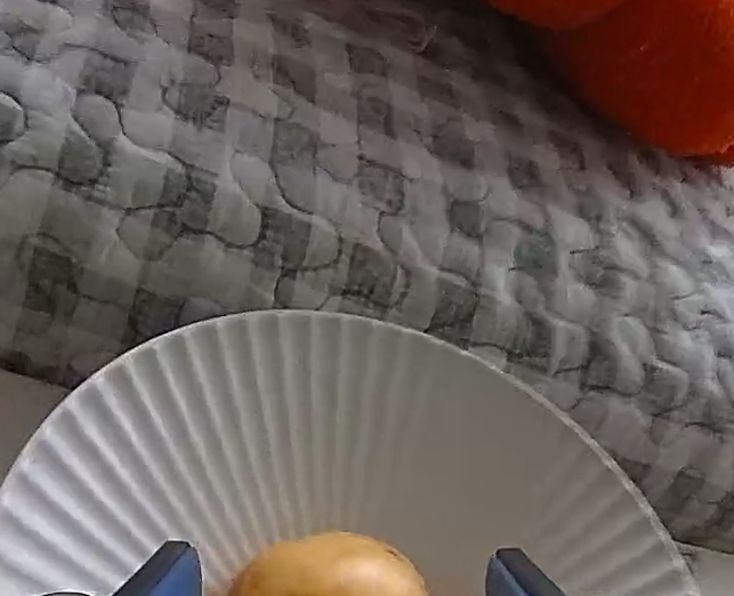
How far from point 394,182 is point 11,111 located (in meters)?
0.121

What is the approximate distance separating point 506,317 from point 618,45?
0.133 meters

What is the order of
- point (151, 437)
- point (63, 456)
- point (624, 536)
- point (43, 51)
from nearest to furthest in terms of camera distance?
point (63, 456), point (151, 437), point (43, 51), point (624, 536)

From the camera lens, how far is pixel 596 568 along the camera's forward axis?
9.81 inches

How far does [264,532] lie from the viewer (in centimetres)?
22.3

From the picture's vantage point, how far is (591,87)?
0.351m

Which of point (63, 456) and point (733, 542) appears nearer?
point (63, 456)

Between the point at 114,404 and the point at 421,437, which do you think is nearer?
the point at 114,404

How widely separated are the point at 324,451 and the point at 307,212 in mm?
70

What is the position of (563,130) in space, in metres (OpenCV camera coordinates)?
(0.083, -0.072, 0.353)

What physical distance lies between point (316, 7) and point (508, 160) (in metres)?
0.097

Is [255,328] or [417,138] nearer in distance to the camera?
[255,328]

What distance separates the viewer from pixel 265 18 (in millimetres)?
301

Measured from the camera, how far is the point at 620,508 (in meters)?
0.258

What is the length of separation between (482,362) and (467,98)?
12.0 centimetres

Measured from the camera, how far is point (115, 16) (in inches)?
10.13

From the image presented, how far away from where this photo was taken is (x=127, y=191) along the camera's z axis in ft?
0.746

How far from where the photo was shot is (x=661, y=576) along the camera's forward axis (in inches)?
9.74

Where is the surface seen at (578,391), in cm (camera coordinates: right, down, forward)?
(7.2, 3.1, 28.5)

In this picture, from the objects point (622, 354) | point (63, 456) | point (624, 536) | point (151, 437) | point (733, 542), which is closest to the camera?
point (63, 456)

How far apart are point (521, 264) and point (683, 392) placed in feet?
0.275

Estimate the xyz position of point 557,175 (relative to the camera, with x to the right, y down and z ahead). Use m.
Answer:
(0.074, -0.048, 0.323)

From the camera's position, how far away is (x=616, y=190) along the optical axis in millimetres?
343
